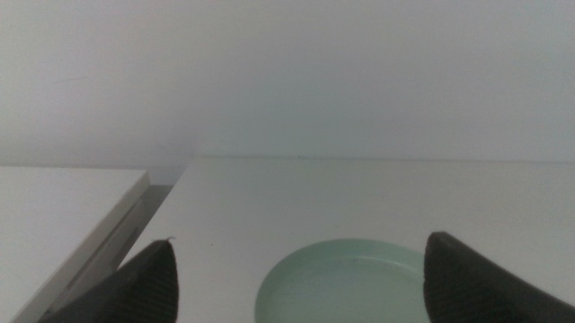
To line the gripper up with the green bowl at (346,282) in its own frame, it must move 17.2 centimetres down.
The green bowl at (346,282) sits 38.3 centimetres from the camera.
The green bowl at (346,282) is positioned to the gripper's right.
